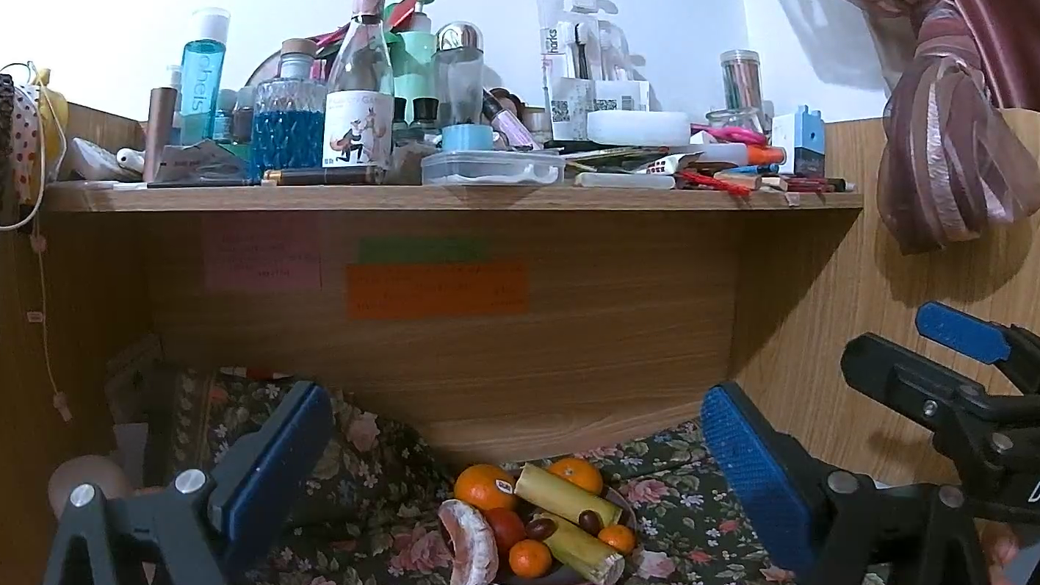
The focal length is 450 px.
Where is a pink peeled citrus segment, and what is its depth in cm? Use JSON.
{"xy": [474, 547], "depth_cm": 31.5}
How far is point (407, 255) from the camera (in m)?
0.49
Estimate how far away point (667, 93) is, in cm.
55.8
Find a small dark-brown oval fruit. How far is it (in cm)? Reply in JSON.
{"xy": [539, 530], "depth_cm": 34.9}
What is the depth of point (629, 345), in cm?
56.9
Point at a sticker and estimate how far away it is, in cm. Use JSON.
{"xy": [380, 291], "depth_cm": 48.5}
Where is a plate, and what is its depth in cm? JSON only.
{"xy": [560, 580], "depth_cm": 31.0}
